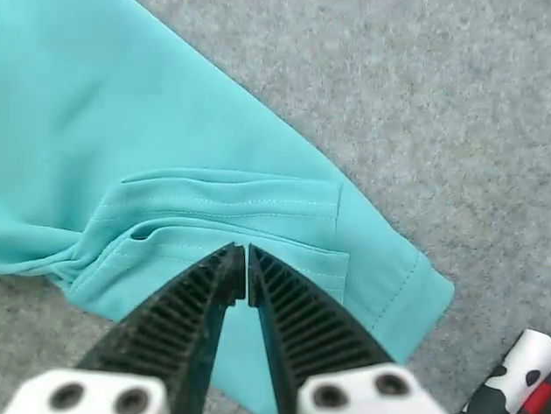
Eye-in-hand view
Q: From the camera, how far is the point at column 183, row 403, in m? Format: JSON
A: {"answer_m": 0.079}
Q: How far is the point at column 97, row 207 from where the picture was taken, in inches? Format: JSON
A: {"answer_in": 7.0}
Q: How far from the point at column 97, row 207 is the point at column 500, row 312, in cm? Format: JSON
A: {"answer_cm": 21.0}
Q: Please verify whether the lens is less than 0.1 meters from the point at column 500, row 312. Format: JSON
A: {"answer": false}
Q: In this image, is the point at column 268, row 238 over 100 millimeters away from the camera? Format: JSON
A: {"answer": true}
